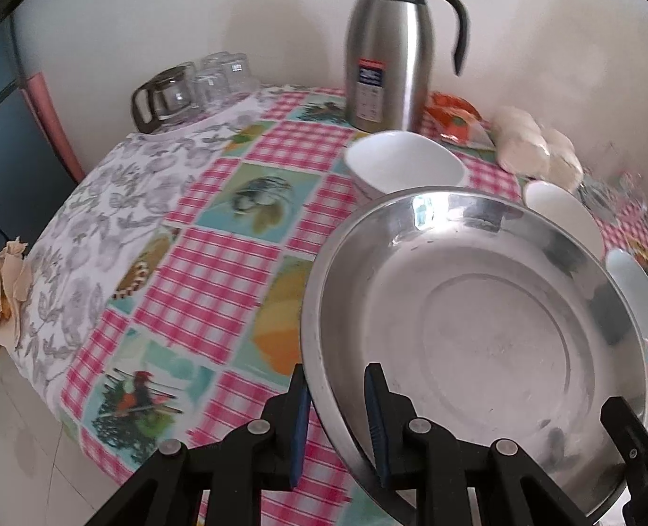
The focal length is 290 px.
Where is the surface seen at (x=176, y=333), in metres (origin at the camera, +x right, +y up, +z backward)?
(-0.131, -0.059, -0.227)

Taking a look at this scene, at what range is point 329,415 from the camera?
8.9 centimetres

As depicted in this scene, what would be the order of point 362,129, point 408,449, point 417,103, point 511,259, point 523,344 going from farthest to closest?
point 362,129
point 417,103
point 511,259
point 523,344
point 408,449

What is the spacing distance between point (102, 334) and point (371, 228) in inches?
10.88

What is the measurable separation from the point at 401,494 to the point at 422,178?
296mm

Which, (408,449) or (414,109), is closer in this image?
(408,449)

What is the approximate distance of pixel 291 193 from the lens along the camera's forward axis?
31.8cm

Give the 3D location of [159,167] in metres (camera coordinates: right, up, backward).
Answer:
(-0.255, 0.157, -0.385)

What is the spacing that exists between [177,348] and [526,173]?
0.472 meters

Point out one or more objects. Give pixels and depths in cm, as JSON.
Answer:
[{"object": "round steel plate", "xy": [477, 332], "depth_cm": 14.4}, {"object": "checked-cloth table", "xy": [223, 266], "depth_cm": 26.5}]

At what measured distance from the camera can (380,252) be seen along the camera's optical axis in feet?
0.568

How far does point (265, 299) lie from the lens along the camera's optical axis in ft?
0.795

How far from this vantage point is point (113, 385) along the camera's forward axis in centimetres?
19.3

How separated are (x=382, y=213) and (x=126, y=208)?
0.357 metres

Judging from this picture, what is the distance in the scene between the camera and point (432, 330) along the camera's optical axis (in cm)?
14.6

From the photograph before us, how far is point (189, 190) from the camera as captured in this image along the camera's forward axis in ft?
1.112

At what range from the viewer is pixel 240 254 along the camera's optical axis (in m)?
0.272

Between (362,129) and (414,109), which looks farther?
(362,129)
